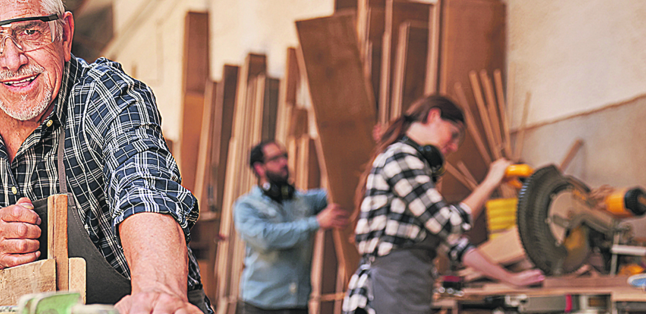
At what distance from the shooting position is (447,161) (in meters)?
4.07

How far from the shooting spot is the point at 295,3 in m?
6.36

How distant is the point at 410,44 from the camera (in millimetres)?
4402

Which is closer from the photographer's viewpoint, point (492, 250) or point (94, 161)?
point (94, 161)

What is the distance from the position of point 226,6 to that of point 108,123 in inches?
264

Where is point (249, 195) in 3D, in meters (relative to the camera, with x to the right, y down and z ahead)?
(-0.43, 0.23, 4.29)

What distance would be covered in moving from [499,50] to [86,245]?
11.2 ft

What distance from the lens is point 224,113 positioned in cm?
668

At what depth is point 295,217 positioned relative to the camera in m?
4.29

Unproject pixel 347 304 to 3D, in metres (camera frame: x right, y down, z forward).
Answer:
(0.09, 0.57, 2.88)

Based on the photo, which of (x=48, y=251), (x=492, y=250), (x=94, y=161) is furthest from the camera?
(x=492, y=250)

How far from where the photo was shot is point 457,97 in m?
4.12

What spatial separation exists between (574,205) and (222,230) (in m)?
3.47

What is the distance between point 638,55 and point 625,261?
95 centimetres

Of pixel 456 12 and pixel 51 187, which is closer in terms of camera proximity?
pixel 51 187

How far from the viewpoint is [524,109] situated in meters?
4.02

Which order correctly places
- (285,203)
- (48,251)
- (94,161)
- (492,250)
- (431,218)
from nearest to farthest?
(48,251)
(94,161)
(431,218)
(492,250)
(285,203)

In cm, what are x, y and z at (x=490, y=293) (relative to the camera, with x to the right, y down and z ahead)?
(71, 58, 320)

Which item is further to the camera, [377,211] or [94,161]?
[377,211]

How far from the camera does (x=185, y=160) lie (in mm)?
7207

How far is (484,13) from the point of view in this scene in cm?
423

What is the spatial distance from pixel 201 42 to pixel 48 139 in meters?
6.81

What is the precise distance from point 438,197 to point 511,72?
5.69ft
